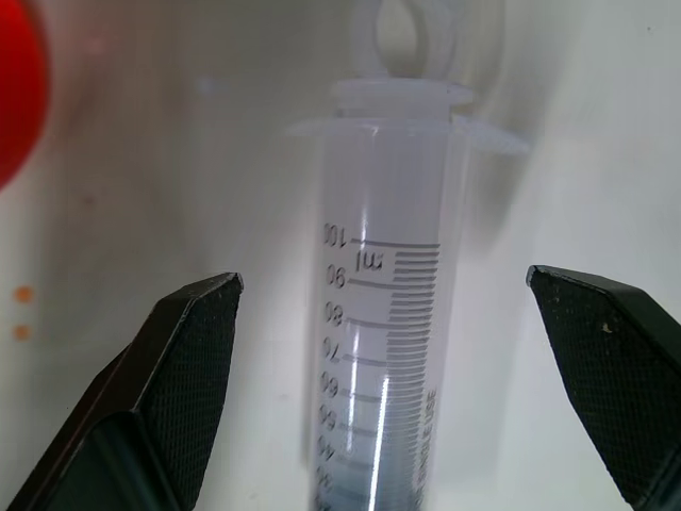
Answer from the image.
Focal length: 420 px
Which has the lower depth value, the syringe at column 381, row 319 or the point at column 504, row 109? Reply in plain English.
The syringe at column 381, row 319 is nearer.
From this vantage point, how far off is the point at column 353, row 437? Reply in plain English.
4.2 in or so.
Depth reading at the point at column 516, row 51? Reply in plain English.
It's roughly 4.7 in from the lens.
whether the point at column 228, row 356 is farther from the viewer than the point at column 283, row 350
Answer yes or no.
no
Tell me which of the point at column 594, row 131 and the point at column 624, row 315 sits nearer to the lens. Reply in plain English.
Should be the point at column 624, row 315.
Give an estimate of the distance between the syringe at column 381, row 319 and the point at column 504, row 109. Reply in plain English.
I'd say 2.8 in.
